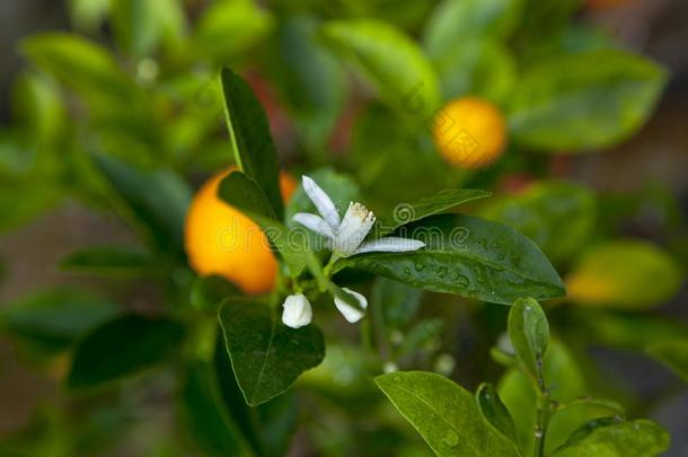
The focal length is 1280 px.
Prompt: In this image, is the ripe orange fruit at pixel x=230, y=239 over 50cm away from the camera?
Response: No.

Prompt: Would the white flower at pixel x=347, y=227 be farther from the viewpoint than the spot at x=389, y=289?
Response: No.

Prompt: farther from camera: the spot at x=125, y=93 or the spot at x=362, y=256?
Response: The spot at x=125, y=93.

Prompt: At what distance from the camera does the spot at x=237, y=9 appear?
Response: 48.7cm.

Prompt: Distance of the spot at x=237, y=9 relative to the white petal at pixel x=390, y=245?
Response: 20.2cm.

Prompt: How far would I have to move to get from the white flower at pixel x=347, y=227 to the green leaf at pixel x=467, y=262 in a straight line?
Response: 3.0cm.

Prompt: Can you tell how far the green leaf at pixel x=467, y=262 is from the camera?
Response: 31.0cm.

